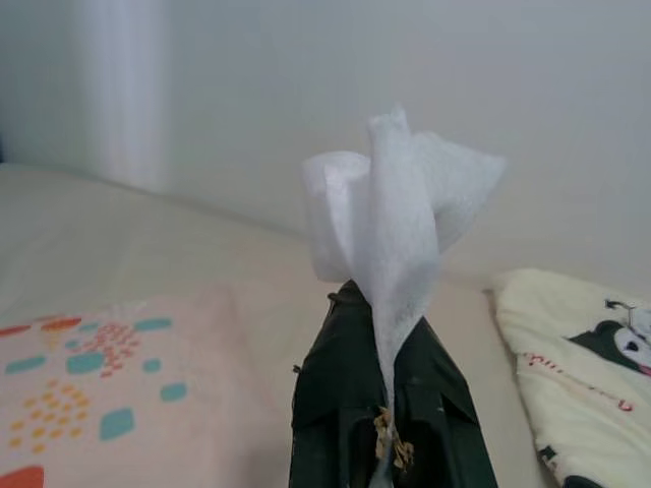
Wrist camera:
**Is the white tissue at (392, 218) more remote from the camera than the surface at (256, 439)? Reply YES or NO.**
NO

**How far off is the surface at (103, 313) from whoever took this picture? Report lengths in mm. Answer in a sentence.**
The z-distance from the camera to the surface at (103, 313) is 450 mm.

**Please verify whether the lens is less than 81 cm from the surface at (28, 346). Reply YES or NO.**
YES

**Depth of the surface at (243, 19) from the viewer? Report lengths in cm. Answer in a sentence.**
Measured from the camera, the surface at (243, 19) is 81.0 cm away.

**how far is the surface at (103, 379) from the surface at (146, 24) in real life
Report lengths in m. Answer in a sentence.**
The surface at (146, 24) and the surface at (103, 379) are 0.774 m apart.

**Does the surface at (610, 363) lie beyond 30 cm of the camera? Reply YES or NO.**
YES

